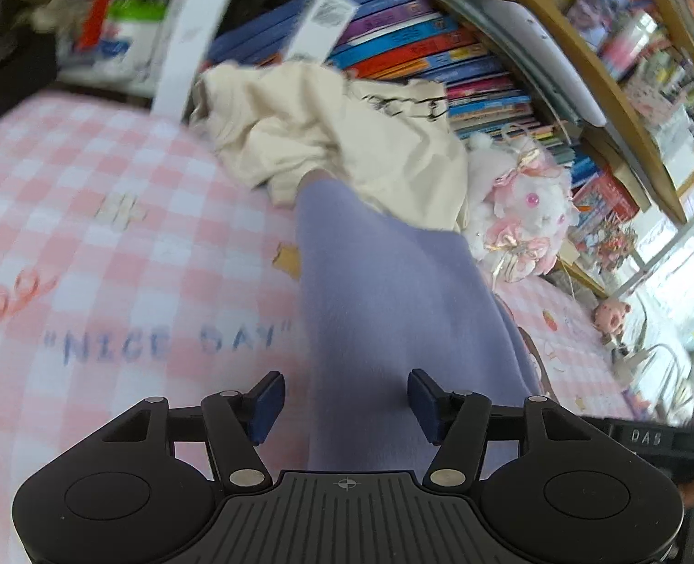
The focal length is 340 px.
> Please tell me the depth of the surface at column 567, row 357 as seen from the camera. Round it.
41 centimeters
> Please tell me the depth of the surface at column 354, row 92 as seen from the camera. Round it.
34 centimeters
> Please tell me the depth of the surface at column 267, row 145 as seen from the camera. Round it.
29 centimeters
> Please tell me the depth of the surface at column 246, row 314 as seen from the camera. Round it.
21 centimeters
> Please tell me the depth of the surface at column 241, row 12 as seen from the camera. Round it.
32 centimeters
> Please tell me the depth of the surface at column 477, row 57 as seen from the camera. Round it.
35 centimeters
